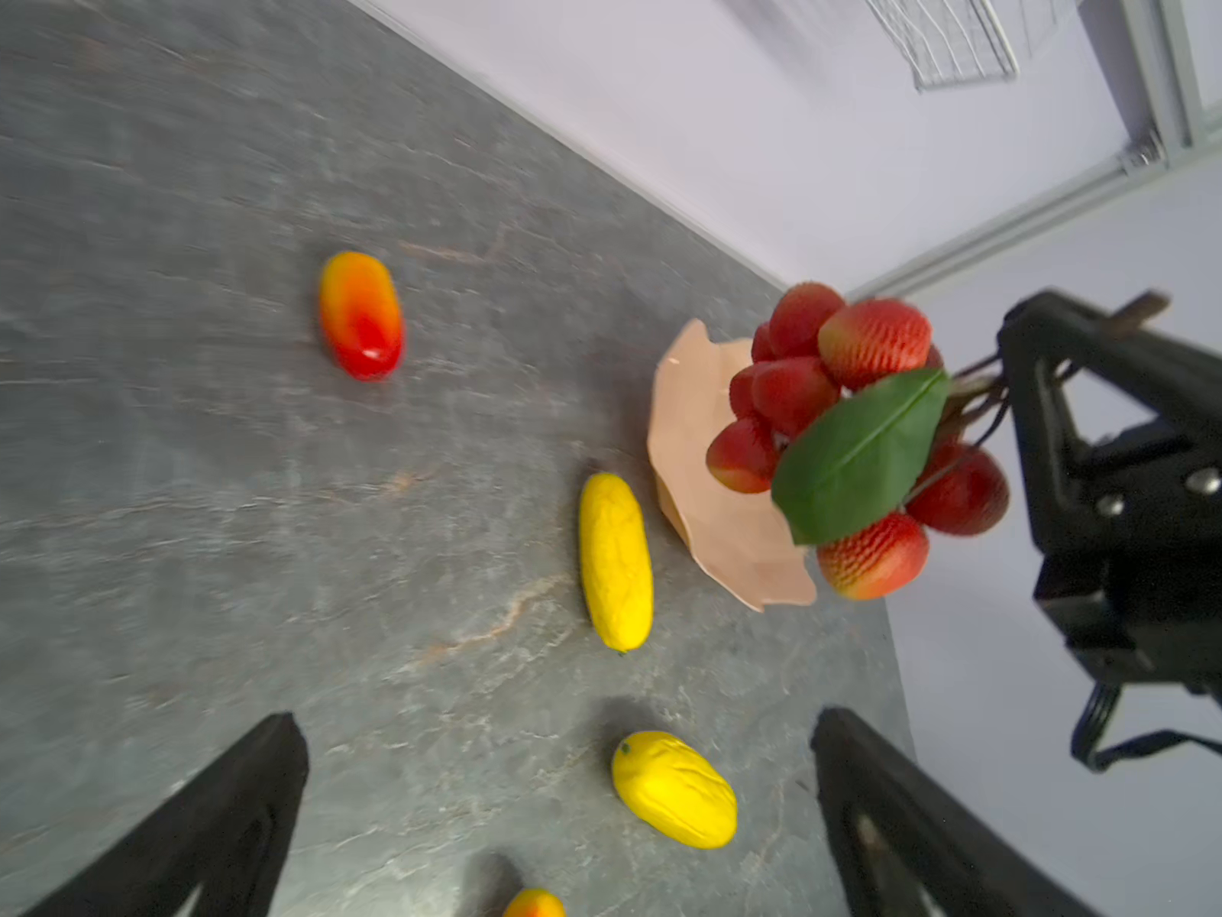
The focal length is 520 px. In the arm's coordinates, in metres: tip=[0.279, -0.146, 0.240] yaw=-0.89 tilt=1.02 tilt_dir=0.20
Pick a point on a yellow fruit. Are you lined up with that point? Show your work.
Yellow fruit: at (673, 788)
Where the gripper would land if lowered straight down: (272, 707)
Offset right in the picture ~ 0.233 m
Offset up in the picture ~ -0.050 m
Picture right, in the arm's axes = (cos(yaw), sin(yaw)) = (cos(-0.89), sin(-0.89)) = (0.629, -0.777)
Picture up, in the arm's axes = (-sin(yaw), cos(yaw)) = (0.777, 0.629)
Move = offset right * picture right + offset up * picture up = 0.233 * (0.629, -0.777) + (-0.050) * (0.777, 0.629) = (0.108, -0.212) m
Target = tip + move = (0.279, -0.146) + (0.108, -0.212) = (0.387, -0.358) m
Length of the move = sqrt(0.108**2 + (-0.212)**2) = 0.238 m
Lined up (within 0.02 m)? 0.238 >= 0.02, so no
